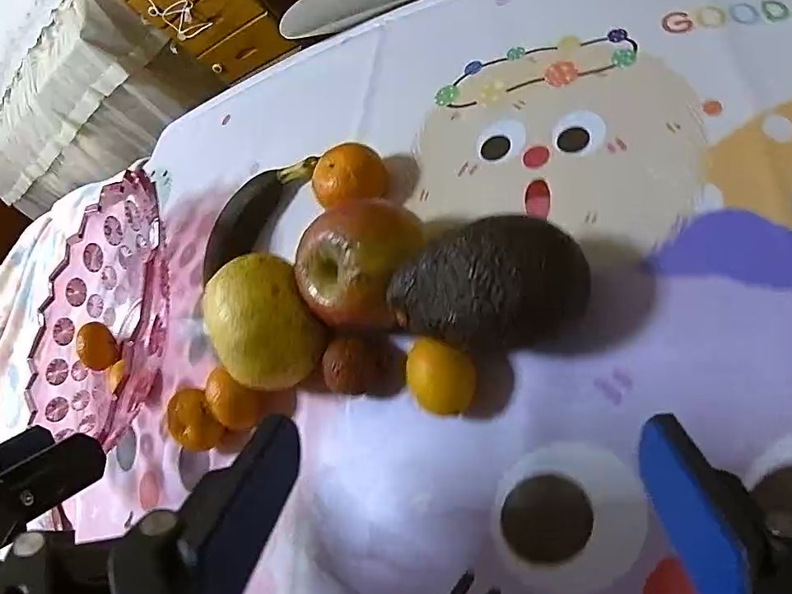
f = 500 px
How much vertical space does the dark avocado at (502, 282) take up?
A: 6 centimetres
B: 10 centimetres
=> A: 6 centimetres
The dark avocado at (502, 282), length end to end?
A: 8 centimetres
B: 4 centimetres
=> A: 8 centimetres
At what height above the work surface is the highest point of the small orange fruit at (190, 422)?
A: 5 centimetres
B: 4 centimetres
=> B: 4 centimetres
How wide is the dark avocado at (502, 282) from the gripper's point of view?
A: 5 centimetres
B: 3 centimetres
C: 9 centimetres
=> A: 5 centimetres
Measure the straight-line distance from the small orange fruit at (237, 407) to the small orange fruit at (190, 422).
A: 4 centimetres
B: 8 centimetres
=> A: 4 centimetres
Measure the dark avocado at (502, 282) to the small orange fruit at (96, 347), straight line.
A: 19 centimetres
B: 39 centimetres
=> B: 39 centimetres
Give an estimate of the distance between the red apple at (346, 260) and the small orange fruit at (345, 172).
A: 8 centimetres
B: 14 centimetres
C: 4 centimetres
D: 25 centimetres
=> A: 8 centimetres
